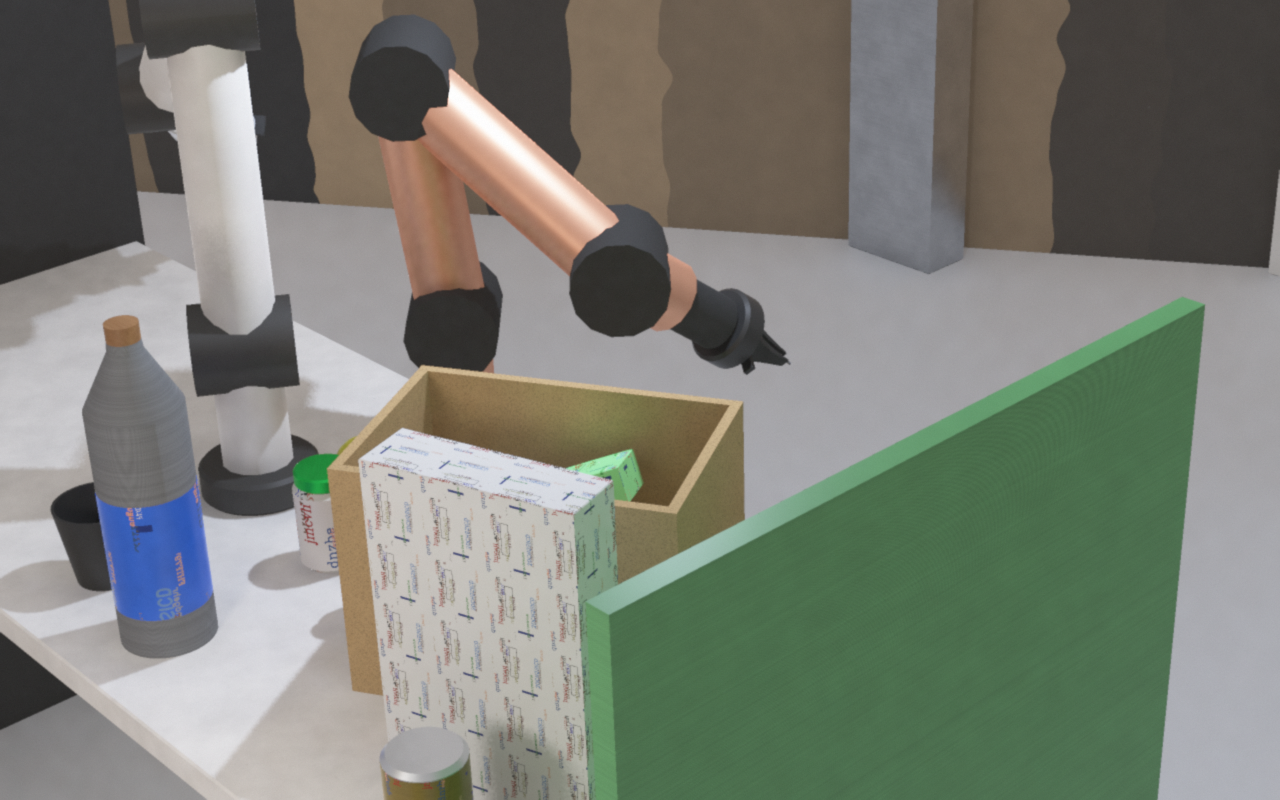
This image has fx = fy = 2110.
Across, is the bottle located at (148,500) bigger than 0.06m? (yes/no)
Yes

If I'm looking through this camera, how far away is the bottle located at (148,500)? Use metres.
1.8m

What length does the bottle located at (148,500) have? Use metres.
0.3m

